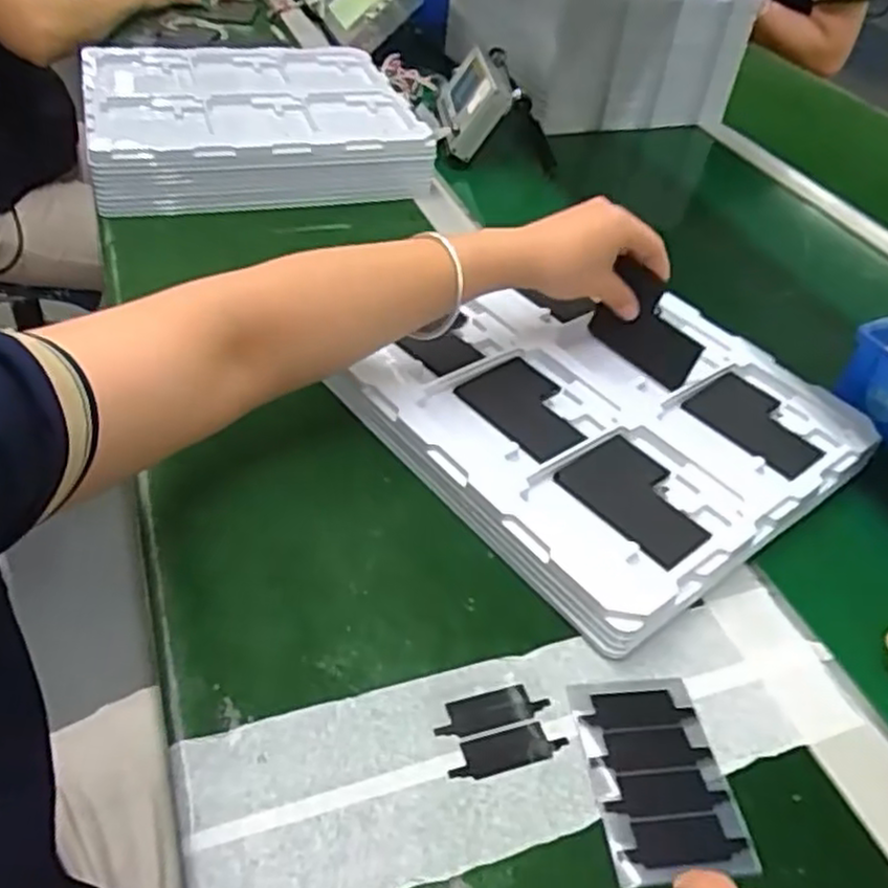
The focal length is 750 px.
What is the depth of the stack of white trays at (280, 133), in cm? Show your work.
Edges: (86, 147), (432, 131)
True span: about 38.2 cm
Span in pixels = sqrt((432 - 86)^2 + (147 - 131)^2) = 346 px
Depth = focal length * true span / span in pixels = 750 * 38.2 / 346 = 82.8 cm
